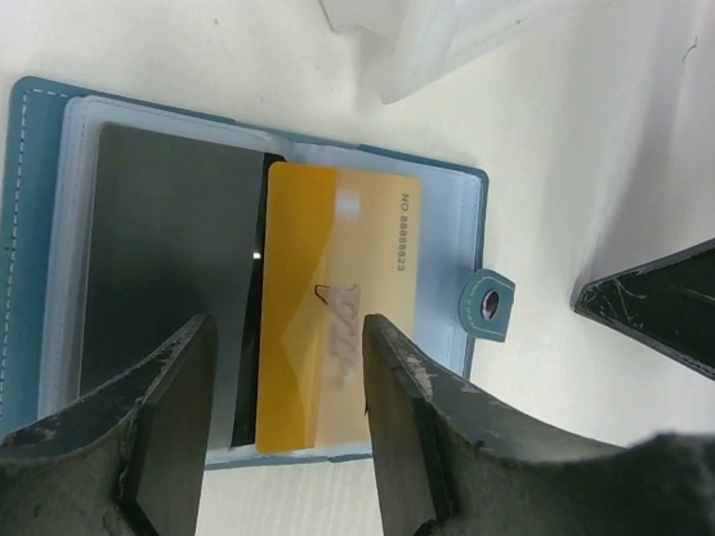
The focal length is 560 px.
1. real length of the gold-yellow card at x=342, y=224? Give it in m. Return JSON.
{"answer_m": 0.084}
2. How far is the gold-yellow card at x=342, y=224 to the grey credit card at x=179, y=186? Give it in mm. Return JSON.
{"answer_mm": 49}
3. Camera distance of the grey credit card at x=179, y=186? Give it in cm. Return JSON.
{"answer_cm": 15.5}
